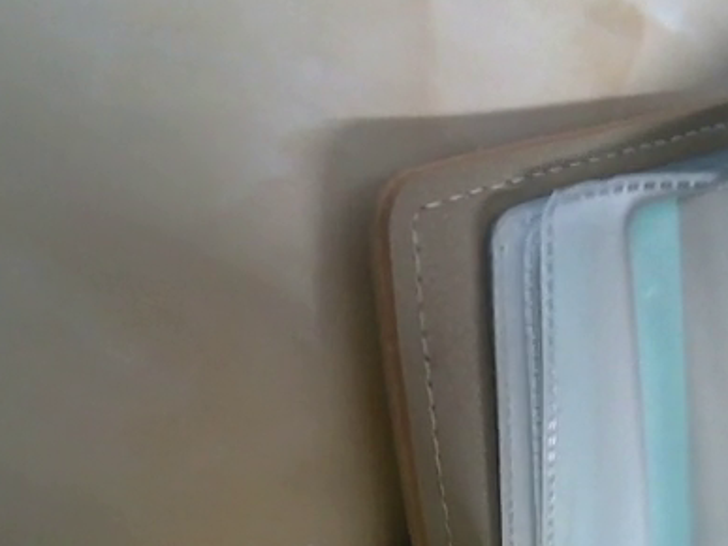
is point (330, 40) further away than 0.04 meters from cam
Yes.
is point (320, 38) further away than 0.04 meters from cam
Yes.
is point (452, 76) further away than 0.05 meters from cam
Yes.
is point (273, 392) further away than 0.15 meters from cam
No.
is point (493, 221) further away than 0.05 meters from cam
Yes.
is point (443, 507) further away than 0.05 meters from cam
Yes.
